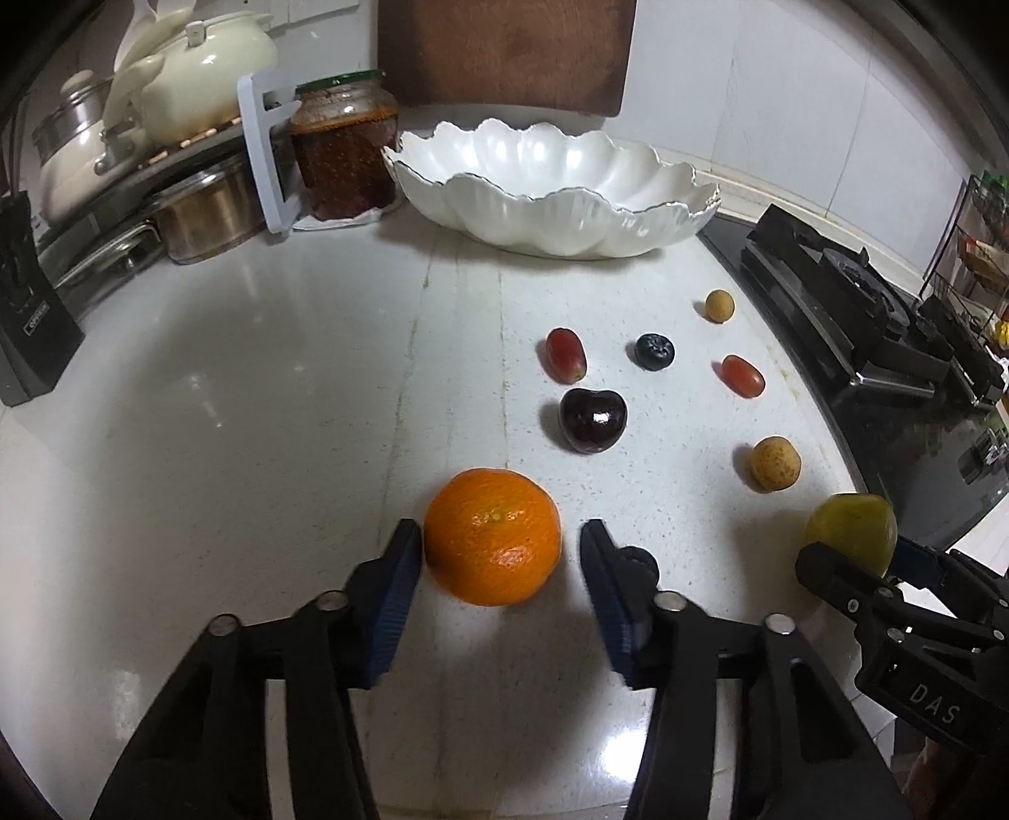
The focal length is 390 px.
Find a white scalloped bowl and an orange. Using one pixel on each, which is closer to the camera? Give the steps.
White scalloped bowl: at (509, 209), depth ≈ 19.8 cm
Orange: at (492, 528), depth ≈ 10.5 cm
Comparison: 10.5 < 19.8
Closer to the camera: orange
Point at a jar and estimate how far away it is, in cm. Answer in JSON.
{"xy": [345, 120], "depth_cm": 22.4}
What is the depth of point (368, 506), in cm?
14.7
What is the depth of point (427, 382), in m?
0.186
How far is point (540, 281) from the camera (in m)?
0.245
